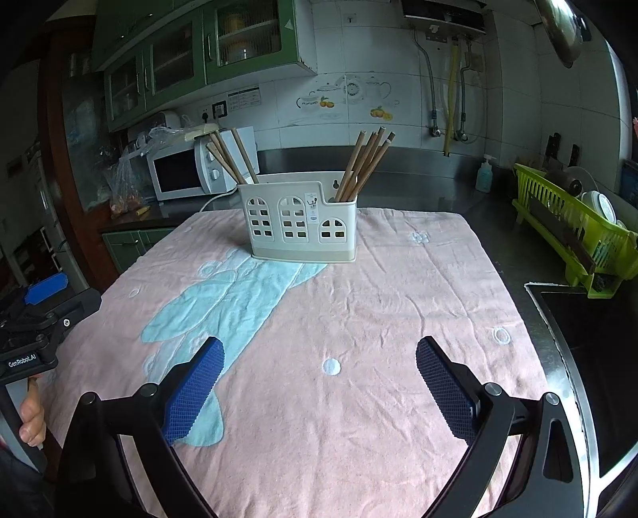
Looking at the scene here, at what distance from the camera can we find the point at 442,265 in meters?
0.392

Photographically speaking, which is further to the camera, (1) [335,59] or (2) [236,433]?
(1) [335,59]

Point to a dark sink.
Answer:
(589, 351)

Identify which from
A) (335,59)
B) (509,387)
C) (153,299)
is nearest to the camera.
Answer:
(509,387)

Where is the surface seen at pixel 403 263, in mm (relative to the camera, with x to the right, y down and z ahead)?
(146, -13, 406)

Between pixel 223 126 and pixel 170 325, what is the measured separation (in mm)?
1135

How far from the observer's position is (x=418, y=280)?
0.365m

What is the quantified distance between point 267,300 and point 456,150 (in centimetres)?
107.4

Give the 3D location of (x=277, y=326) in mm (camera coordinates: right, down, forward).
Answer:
(-53, 73, 313)

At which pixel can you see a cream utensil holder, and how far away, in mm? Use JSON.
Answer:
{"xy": [301, 221], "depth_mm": 389}

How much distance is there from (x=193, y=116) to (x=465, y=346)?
4.868ft

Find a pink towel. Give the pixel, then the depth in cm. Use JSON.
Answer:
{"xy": [398, 302], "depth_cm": 32.9}

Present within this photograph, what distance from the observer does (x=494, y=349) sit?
240 millimetres

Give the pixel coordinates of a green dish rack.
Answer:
(577, 235)

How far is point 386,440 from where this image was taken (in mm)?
182

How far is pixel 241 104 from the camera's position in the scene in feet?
3.165

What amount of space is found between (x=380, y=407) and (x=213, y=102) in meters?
1.395

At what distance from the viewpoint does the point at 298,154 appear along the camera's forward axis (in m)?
1.076

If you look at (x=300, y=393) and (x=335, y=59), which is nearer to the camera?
(x=300, y=393)

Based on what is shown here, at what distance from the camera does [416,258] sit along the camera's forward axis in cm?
41.5

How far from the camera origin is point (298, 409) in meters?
0.219
